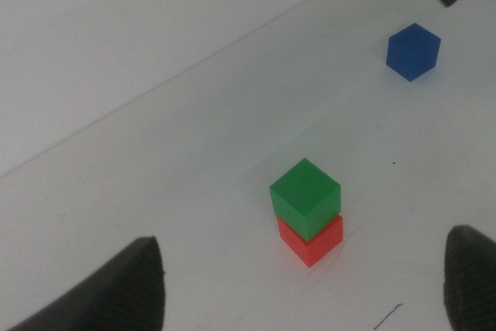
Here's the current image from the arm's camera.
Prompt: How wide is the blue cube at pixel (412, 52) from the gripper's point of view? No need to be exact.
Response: 3 inches wide.

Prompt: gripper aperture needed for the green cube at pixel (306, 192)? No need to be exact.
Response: My estimate is 3 inches.

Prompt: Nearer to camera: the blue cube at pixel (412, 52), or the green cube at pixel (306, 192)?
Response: The green cube is nearer.

